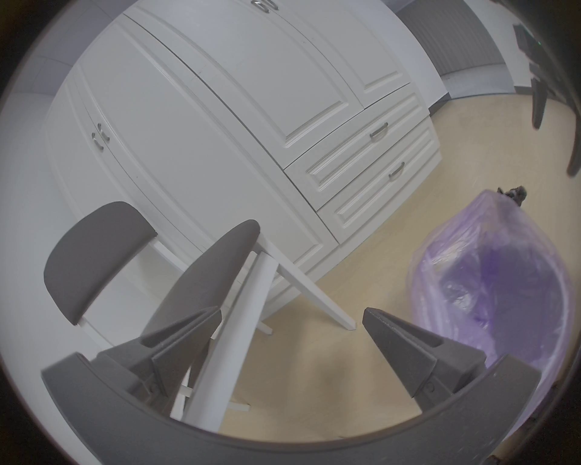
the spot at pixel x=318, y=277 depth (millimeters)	675
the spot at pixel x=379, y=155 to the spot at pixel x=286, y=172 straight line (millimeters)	375
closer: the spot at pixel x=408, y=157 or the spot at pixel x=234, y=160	spot at pixel x=234, y=160
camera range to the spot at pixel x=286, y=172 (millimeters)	485
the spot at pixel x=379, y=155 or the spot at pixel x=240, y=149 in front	spot at pixel x=240, y=149
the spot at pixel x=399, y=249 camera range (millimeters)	498
